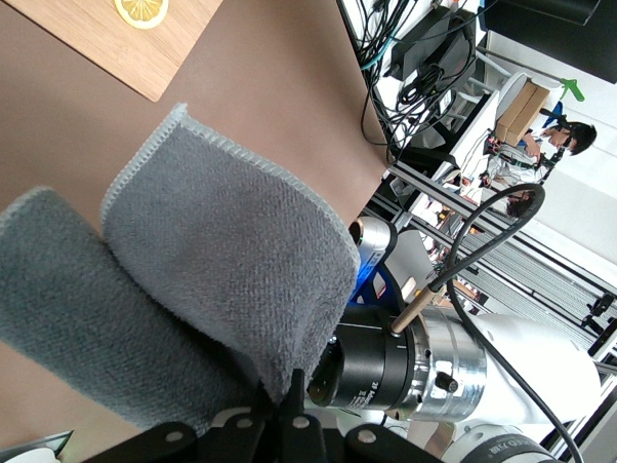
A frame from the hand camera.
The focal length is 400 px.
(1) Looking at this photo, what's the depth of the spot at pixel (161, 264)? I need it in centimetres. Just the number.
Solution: 16.1
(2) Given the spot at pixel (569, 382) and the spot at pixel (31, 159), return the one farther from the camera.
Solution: spot at pixel (31, 159)
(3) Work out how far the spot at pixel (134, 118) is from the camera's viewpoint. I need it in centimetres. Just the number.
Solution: 49.4
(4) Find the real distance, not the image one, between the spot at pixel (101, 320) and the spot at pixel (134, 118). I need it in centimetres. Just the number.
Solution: 41.0
